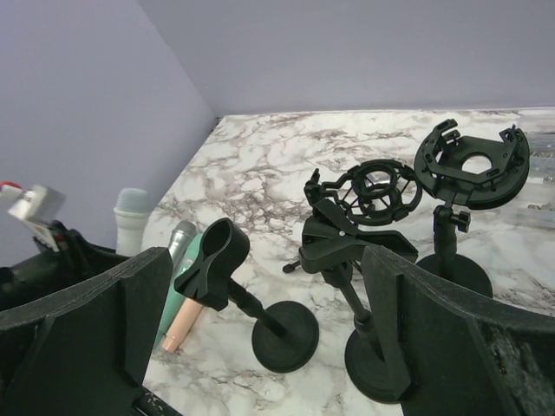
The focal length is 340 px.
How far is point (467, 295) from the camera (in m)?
0.088
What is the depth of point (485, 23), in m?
0.551
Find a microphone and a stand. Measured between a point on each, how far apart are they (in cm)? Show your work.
Microphone: at (133, 207), depth ~ 48.1 cm
Stand: at (286, 333), depth ~ 52.0 cm
Offset in the image plane ~ 29.0 cm
Depth offset = 52.0 - 48.1 = 3.9 cm
Distance = sqrt(offset in the image plane**2 + depth offset**2) = sqrt(29.0**2 + 3.9**2) = 29.3 cm
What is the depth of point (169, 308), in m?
0.637
